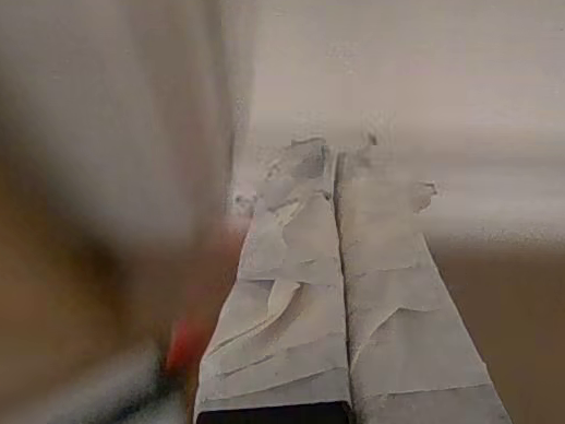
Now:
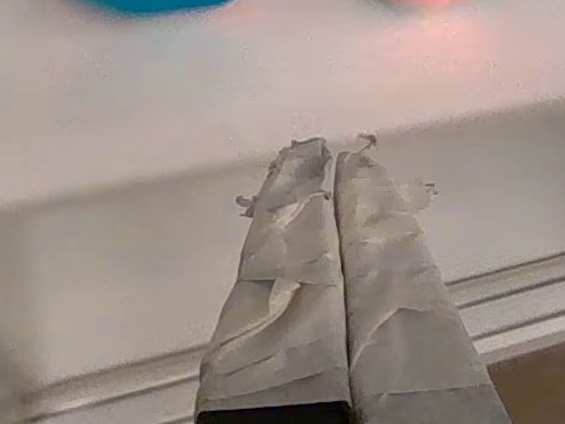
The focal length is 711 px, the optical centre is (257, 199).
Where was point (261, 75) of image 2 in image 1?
out of view
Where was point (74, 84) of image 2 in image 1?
out of view
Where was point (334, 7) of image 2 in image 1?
out of view
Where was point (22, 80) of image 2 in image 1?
out of view
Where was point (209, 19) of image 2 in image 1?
out of view
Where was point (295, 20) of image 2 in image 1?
out of view
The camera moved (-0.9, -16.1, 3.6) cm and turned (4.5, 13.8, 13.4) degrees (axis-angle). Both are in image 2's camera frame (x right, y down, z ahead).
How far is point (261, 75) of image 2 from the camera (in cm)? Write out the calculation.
Same point in image 1: out of view, so can't triangulate
Depth ≈ 43.0 cm
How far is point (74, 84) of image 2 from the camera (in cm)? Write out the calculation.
Same point in image 1: out of view, so can't triangulate
Depth ≈ 41.2 cm
